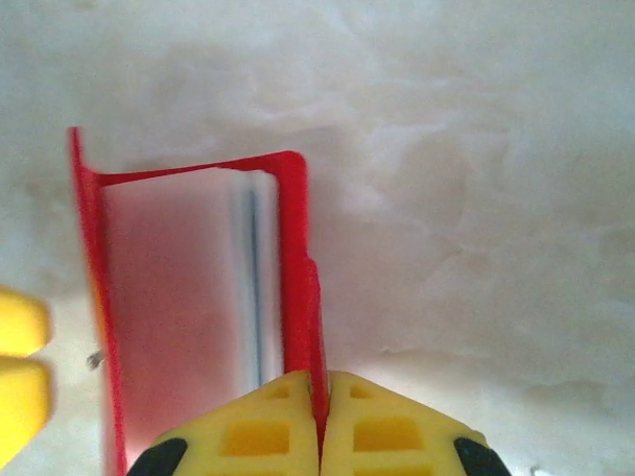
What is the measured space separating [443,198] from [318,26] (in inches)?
2.56

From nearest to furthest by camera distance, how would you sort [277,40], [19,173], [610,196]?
1. [610,196]
2. [277,40]
3. [19,173]

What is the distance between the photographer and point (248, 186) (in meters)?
0.129

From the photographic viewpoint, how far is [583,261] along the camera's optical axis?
0.346 feet

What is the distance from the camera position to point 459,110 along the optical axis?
114mm

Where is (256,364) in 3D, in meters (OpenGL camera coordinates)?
(-0.020, -0.041, -0.131)

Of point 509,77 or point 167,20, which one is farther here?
point 167,20

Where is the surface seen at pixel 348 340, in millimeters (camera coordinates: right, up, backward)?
(9, -32, -127)

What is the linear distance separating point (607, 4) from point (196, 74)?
0.119 m

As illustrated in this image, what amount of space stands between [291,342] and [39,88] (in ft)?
0.478

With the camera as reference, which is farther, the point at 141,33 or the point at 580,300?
the point at 141,33

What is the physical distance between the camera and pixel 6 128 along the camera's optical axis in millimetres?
172

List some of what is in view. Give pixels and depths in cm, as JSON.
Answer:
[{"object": "card holder", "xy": [294, 257], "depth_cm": 13.1}]

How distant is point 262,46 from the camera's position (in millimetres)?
132

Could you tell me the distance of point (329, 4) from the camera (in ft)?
0.407

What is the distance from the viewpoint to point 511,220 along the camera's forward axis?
4.35 inches

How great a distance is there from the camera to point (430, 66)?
4.55 inches

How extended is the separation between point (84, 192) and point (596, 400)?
18.1cm
